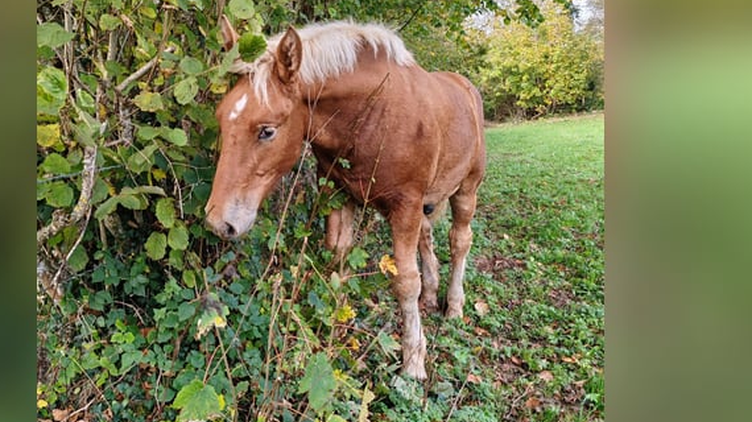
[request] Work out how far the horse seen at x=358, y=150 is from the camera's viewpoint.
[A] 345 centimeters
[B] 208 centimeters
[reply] B
